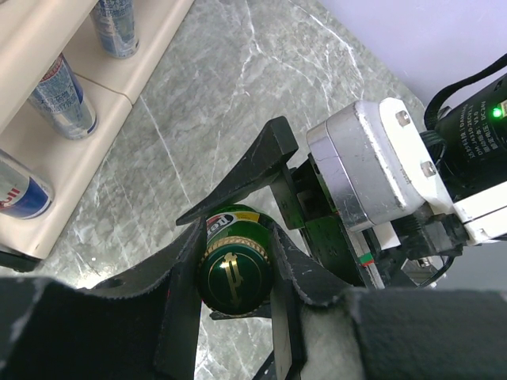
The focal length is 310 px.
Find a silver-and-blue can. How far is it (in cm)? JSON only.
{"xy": [59, 98], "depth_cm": 30.5}
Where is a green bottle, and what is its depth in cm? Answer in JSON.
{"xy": [234, 275], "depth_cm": 11.6}
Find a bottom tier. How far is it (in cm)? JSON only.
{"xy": [67, 164], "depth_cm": 38.0}
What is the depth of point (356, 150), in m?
0.108
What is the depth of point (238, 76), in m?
0.503
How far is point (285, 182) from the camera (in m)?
0.172
